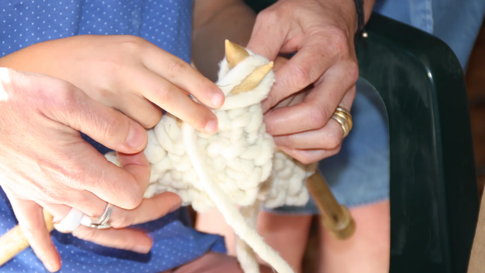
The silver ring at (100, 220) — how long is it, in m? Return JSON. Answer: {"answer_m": 0.020}
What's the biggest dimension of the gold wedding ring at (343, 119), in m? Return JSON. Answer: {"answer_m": 0.020}
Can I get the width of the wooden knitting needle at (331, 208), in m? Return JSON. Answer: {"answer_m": 0.017}
